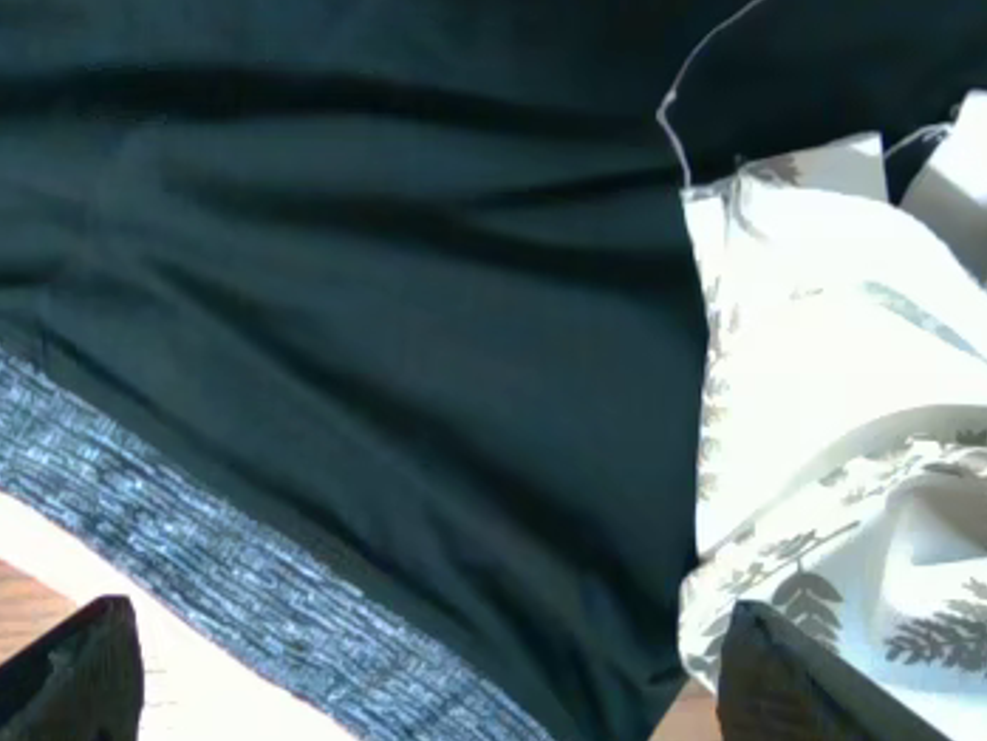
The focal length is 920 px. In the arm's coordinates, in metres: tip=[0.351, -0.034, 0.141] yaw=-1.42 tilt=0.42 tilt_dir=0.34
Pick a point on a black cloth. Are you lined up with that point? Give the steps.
Black cloth: at (202, 89)
Spot straight below the gripper: (478, 457)
Offset right in the picture ≈ -0.075 m
Offset up in the picture ≈ 0.098 m
Picture right, in the arm's axes = (cos(yaw), sin(yaw)) = (cos(-1.42), sin(-1.42)) = (0.150, -0.989)
Picture up, in the arm's axes = (-sin(yaw), cos(yaw)) = (0.989, 0.150)
Move = offset right × picture right + offset up × picture up = -0.075 × (0.150, -0.989) + 0.098 × (0.989, 0.150) = (0.086, 0.089) m
Goal = tip + move = (0.351, -0.034) + (0.086, 0.089) = (0.437, 0.055) m
Length of the move = √(0.086² + 0.089²) = 0.124 m
Lined up (within 0.02 m)? 0.124 ≥ 0.02, so no
